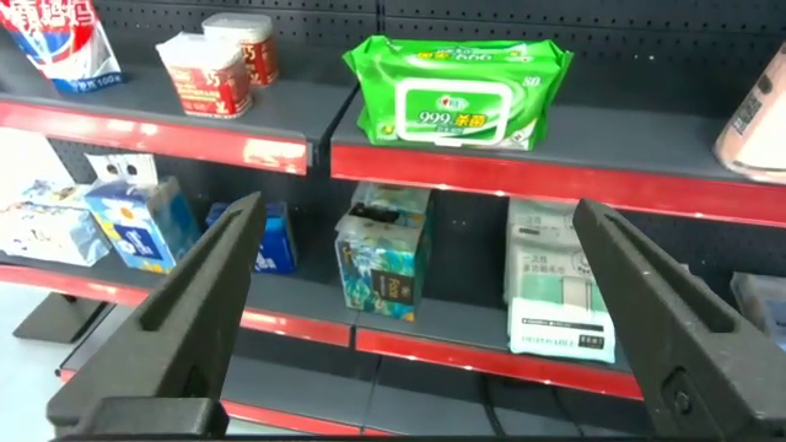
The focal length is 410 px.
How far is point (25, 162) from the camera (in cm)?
92.2
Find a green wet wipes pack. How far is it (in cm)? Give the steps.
Location: (457, 91)
Edges: (363, 90), (554, 95)
Size in pixels = √((554 − 363)² + (95 − 90)²) = 191 px
Physical size ≈ 19.6 cm
Depth = focal length × physical size / size in pixels = 410 × 19.6 / 191 = 42.1 cm
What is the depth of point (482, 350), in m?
0.695
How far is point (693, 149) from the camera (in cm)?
46.1
